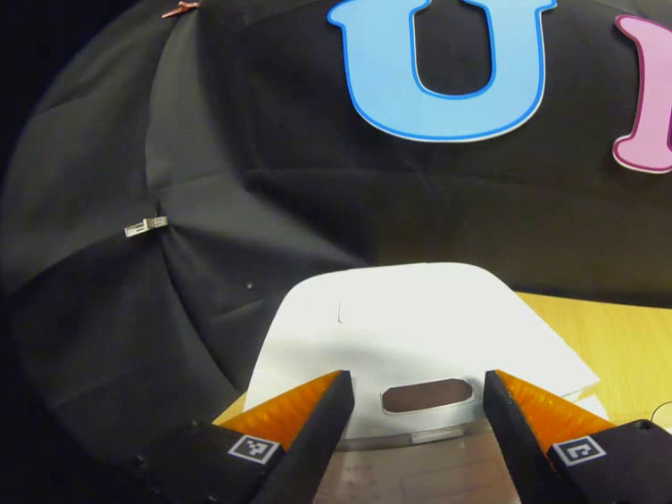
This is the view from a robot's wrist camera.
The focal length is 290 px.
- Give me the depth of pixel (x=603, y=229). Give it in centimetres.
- 29.7 cm.
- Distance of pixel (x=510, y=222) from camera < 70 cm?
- Yes.
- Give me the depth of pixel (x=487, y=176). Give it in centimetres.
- 35.8 cm.
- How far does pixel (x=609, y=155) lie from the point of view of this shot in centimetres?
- 22.7 cm.
